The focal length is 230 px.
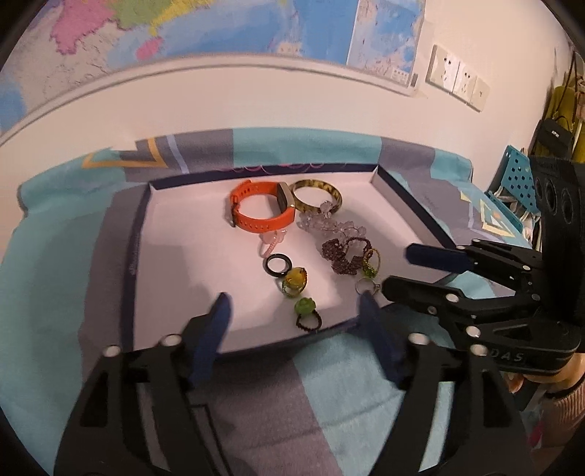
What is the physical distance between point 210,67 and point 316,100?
0.534 feet

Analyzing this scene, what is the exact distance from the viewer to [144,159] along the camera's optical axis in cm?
25.1

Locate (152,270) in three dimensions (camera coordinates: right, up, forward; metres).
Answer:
(-0.120, -0.028, 0.161)

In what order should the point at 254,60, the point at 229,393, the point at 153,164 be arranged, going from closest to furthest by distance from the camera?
the point at 229,393
the point at 254,60
the point at 153,164

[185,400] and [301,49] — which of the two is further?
[301,49]

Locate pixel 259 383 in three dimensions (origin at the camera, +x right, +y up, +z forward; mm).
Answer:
(-22, -93, 120)

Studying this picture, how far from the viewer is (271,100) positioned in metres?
0.276

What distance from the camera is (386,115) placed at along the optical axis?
1.117ft

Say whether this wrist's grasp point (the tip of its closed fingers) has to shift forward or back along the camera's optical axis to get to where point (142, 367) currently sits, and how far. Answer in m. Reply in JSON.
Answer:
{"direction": "back", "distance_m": 0.073}

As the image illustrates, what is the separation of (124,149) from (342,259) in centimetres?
31.5

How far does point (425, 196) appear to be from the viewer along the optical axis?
0.318 meters

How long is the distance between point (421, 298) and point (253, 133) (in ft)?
0.939

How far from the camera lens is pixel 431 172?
0.436 meters

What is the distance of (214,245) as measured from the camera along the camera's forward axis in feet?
0.627

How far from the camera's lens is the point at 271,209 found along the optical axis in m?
0.235

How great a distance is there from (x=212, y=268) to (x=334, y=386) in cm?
13.0

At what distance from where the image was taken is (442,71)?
279mm

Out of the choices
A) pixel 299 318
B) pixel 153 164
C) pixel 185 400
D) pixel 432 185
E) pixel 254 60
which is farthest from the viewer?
pixel 432 185

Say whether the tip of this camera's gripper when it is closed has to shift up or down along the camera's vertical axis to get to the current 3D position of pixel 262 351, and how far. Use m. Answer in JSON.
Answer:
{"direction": "down", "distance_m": 0.030}

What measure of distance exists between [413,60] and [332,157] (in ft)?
0.822

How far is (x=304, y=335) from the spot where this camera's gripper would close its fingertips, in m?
0.025

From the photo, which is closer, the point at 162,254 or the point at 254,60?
the point at 162,254

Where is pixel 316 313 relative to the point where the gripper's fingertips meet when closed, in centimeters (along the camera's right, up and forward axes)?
(1.7, -2.3, 2.9)

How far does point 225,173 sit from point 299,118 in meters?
0.157

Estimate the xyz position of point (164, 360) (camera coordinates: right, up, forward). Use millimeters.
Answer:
(-44, -42, 59)

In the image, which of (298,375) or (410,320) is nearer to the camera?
(298,375)

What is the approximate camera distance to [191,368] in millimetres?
62
